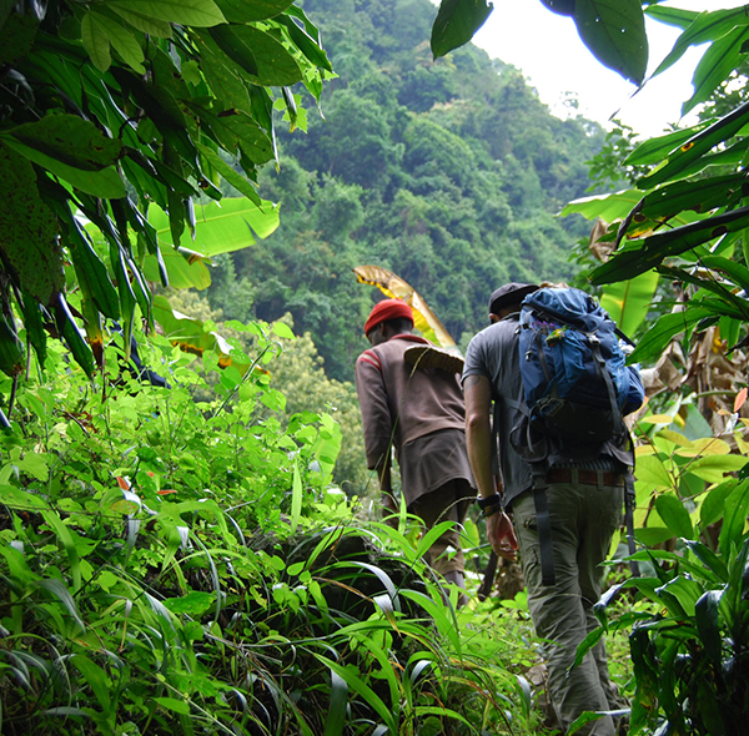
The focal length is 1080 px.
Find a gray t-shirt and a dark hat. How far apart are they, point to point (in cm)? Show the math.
Gray t-shirt: pixel (508, 386), depth ≈ 392.5 cm
Dark hat: pixel (509, 295), depth ≈ 423.9 cm
Difference in the image plane ≈ 35.6 cm
Depth difference = 423.9 - 392.5 = 31.4 cm
Distance = √(difference in the image plane² + depth difference²) = √(35.6² + 31.4²) = 47.5 cm
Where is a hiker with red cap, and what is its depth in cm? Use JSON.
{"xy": [416, 429], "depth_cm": 468.7}
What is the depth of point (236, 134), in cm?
252.2
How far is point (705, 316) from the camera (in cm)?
293.4
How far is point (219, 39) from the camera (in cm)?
240.7
